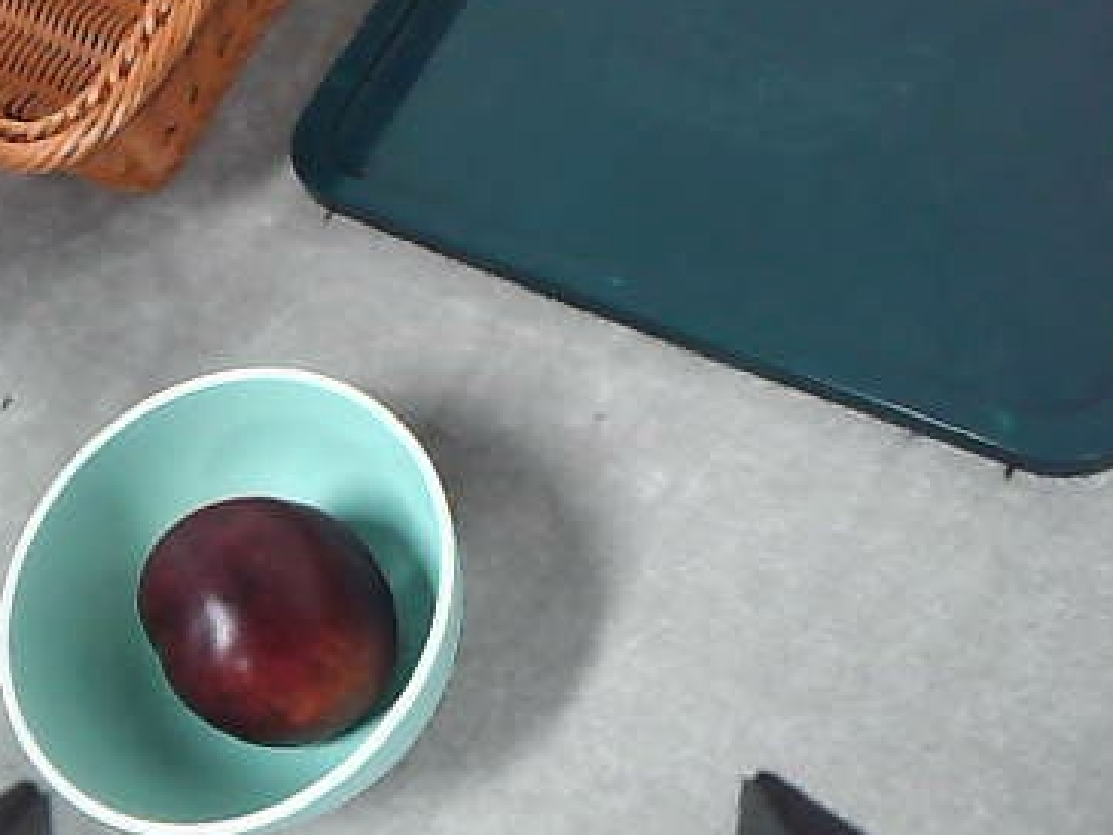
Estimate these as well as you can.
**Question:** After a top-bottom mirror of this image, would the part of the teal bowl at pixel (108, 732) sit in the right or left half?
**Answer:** Left

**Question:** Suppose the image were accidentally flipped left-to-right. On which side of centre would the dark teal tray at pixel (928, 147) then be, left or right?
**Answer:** Left

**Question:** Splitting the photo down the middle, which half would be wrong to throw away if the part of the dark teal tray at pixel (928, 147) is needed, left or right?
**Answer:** Right

